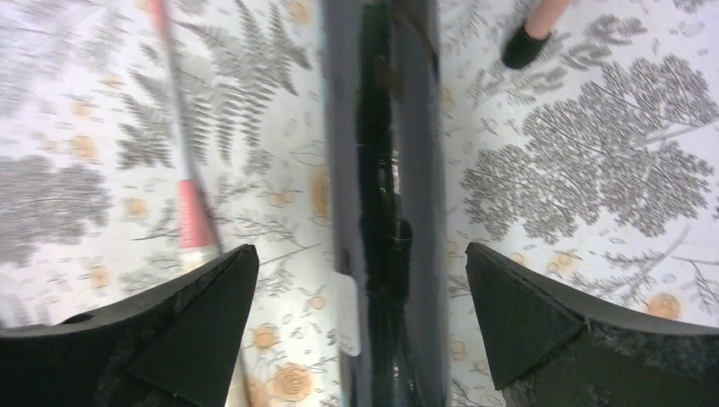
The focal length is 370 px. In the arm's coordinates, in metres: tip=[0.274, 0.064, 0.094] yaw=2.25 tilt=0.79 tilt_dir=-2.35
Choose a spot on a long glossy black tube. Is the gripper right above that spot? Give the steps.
Long glossy black tube: pixel (381, 74)
Where the gripper would land: (369, 238)
Gap right in the picture ≈ 0.006 m
Gap up in the picture ≈ 0.079 m
Picture right, in the arm's axes = (cos(yaw), sin(yaw)) = (cos(2.25), sin(2.25)) = (-0.628, 0.778)
Picture up, in the arm's axes = (-sin(yaw), cos(yaw)) = (-0.778, -0.628)
Move = gap right × picture right + gap up × picture up = 0.006 × (-0.628, 0.778) + 0.079 × (-0.778, -0.628) = (-0.065, -0.045) m
Goal = tip + move = (0.274, 0.064) + (-0.065, -0.045) = (0.209, 0.019) m
Distance to move = √((-0.065)² + (-0.045)²) = 0.079 m
Lined up (within 0.02 m)? 0.079 ≥ 0.02, so no
